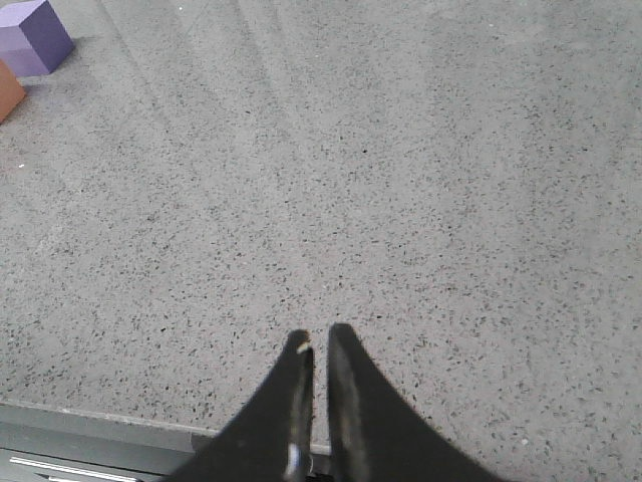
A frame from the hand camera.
- In terms of depth, which comes first from the camera: pixel (23, 233) or pixel (169, 452)?
= pixel (169, 452)
- Please give distance of pixel (23, 233) from pixel (201, 143). I need it in centimeters. Number only.
= 16
- In this image, is pixel (418, 270) over 10 cm away from the camera? True or false?
= true
